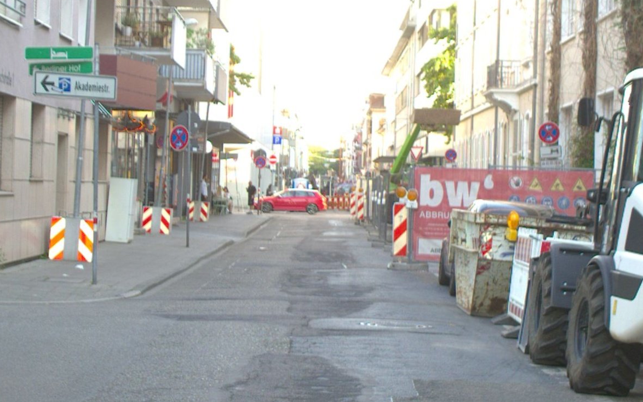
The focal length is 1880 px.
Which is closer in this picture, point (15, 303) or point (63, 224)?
point (15, 303)

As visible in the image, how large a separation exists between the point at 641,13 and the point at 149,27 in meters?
12.6

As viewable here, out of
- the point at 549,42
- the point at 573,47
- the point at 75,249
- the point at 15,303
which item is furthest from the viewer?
the point at 549,42

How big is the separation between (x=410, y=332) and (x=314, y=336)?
1.50m

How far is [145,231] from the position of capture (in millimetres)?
43522

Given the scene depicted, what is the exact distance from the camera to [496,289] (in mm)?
22189

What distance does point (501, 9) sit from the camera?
77.6 metres

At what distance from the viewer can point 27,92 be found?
30.0 meters

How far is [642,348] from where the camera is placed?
1366 cm

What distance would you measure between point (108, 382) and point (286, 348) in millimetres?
3524

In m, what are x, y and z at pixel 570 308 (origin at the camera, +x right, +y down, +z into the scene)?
(2.12, 0.91, 16.04)

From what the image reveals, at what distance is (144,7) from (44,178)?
15.9m

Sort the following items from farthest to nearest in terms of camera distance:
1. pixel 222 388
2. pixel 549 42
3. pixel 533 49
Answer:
pixel 533 49
pixel 549 42
pixel 222 388

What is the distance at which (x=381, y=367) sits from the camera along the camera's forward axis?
17282 mm

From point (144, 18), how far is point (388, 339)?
29.5 metres

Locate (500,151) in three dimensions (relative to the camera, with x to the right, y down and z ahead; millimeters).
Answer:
(7196, -1985, 76041)

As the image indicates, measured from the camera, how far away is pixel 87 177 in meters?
37.2

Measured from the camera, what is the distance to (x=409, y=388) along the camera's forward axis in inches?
622

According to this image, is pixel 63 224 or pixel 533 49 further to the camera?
pixel 533 49

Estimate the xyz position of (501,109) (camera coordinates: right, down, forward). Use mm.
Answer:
(7321, -3690, 76766)

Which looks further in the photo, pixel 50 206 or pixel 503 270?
pixel 50 206

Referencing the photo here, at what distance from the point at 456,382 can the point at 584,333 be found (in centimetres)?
117

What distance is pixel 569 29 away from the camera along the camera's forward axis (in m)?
53.6
